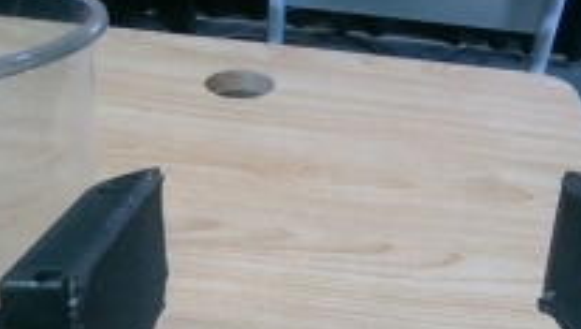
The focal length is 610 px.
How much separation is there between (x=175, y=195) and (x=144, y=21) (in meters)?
2.026

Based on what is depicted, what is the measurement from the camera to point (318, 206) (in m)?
0.318

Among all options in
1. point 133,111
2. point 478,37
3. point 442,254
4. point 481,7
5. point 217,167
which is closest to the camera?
point 442,254

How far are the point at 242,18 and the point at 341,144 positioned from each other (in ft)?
6.679

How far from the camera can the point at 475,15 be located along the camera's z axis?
5.543 feet

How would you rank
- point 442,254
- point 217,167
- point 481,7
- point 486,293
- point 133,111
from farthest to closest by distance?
1. point 481,7
2. point 133,111
3. point 217,167
4. point 442,254
5. point 486,293

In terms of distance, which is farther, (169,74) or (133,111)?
(169,74)

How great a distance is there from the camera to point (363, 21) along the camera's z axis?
7.296 ft

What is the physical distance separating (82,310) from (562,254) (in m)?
0.072

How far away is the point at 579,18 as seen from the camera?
209.5 centimetres

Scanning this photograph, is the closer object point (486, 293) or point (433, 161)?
point (486, 293)

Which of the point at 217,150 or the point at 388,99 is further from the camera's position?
the point at 388,99

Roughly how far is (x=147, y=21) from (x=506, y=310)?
83.65 inches

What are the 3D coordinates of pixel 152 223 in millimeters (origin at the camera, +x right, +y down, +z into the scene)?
(-21, 9, 95)

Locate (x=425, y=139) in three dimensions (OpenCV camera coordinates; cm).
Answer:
(8.6, -1.6, 38.9)

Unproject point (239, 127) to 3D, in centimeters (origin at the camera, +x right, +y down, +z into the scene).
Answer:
(-3.2, -2.3, 38.8)

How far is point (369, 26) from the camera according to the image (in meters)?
2.234

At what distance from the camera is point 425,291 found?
0.268 metres

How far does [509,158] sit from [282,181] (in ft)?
0.469

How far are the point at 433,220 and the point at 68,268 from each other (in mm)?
263

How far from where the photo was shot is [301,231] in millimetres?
299

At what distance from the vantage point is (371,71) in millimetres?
476

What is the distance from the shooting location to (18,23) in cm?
15.0
